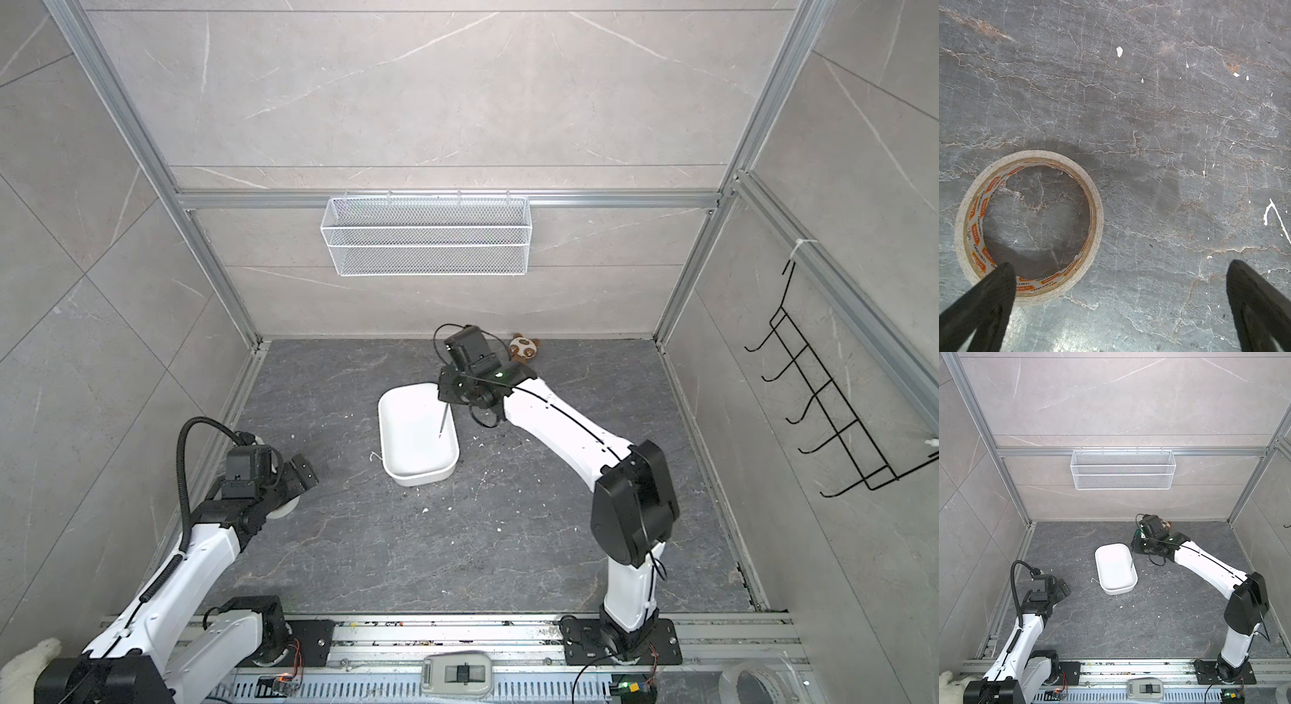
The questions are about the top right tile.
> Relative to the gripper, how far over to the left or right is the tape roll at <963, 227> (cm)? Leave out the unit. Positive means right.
-9.7
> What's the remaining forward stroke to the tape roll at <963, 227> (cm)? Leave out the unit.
3.9
